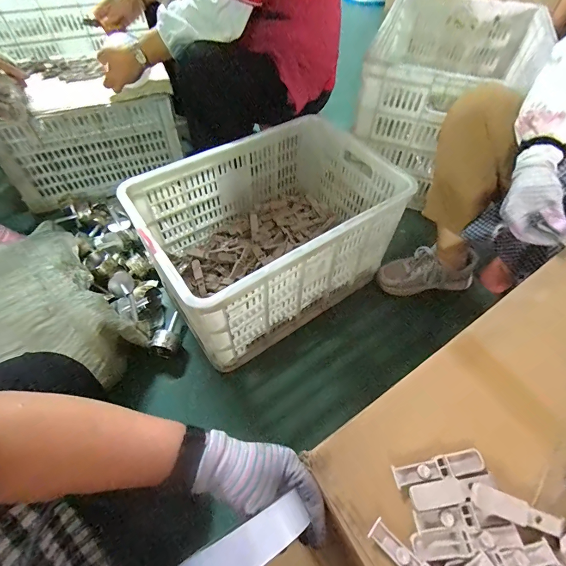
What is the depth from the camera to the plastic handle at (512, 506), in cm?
30.8
